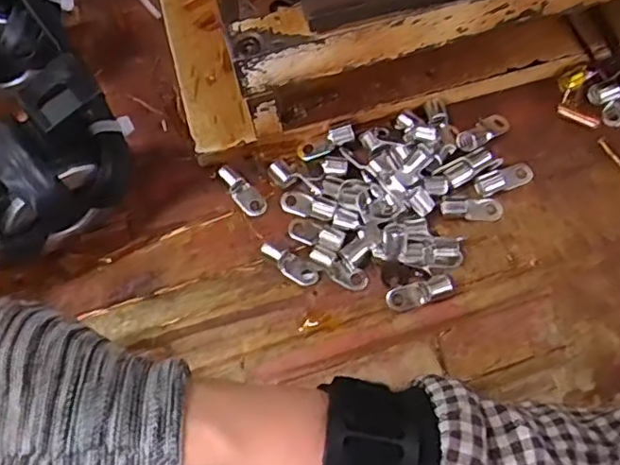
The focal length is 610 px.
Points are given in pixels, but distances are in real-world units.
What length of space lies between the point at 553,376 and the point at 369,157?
0.469 feet

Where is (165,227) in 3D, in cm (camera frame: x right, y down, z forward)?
(-7.7, -0.3, 32.5)

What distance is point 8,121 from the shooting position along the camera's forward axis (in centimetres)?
26.5

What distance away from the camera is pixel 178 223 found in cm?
32.4

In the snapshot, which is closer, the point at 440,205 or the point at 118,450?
the point at 118,450

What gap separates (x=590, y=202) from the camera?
0.31m

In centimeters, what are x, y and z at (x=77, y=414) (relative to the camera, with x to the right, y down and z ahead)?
(-7.9, 6.2, 20.7)

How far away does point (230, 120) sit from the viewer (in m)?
0.33

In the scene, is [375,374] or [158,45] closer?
[375,374]

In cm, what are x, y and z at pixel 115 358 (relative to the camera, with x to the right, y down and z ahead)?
(-7.2, 4.7, 22.7)

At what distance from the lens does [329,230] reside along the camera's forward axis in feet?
1.02

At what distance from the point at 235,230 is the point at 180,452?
0.442 ft

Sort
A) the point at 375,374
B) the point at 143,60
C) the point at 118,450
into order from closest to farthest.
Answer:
the point at 118,450
the point at 375,374
the point at 143,60

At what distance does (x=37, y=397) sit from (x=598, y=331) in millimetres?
245

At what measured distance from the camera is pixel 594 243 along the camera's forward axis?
305 millimetres

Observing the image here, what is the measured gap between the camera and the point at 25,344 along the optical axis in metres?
0.21

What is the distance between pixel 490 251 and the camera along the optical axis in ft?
1.01

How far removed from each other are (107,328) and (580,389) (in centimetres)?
23.2

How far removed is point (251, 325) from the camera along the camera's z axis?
0.995 ft

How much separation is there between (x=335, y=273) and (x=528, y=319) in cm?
9.8

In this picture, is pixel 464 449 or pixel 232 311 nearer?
pixel 464 449

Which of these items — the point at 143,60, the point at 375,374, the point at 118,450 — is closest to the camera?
the point at 118,450

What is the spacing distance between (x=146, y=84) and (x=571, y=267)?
254 millimetres
